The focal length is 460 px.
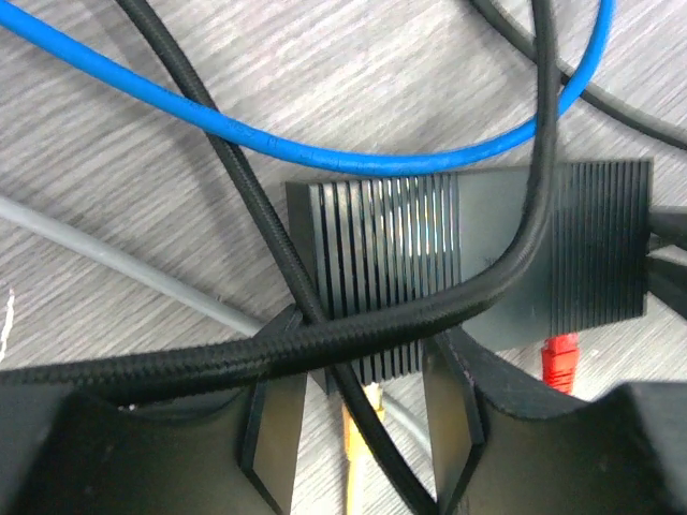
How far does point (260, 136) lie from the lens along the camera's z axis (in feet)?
0.433

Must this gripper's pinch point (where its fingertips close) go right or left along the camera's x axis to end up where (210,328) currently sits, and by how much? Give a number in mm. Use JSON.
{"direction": "left", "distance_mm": 52}

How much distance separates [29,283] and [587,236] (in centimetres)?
18.4

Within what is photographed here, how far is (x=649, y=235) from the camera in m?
0.172

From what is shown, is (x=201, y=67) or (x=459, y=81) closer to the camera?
(x=201, y=67)

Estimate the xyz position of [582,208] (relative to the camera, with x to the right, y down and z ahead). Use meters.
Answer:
(0.086, -0.018, 0.160)

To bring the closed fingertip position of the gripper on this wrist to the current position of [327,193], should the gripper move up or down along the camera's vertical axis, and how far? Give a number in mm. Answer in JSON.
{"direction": "up", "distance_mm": 37}

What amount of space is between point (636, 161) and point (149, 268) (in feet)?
0.583

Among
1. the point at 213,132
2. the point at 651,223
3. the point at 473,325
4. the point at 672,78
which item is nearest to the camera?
the point at 213,132

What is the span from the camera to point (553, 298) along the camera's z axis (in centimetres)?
16.0

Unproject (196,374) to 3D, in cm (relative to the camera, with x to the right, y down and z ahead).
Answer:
(-2.3, 1.8, 7.4)

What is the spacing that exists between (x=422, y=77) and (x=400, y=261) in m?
0.074

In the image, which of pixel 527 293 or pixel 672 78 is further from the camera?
pixel 672 78

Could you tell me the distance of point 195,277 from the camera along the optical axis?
158 mm

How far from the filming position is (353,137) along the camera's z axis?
165 mm

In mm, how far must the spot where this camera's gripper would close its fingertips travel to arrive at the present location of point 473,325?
38

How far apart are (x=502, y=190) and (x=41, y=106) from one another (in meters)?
0.141

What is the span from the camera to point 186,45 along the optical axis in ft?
0.477

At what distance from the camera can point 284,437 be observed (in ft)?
0.319

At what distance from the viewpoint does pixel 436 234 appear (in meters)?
0.140

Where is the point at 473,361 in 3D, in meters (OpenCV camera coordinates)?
(0.027, 0.021, 0.093)

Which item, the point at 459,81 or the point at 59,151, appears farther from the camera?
the point at 459,81

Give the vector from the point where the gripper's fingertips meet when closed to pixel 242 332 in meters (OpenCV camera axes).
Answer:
(-0.042, 0.007, 0.014)

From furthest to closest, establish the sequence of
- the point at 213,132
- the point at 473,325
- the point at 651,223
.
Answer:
the point at 651,223 > the point at 473,325 > the point at 213,132

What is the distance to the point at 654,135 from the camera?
20.0cm

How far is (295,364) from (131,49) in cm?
11.4

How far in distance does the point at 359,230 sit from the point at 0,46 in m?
0.111
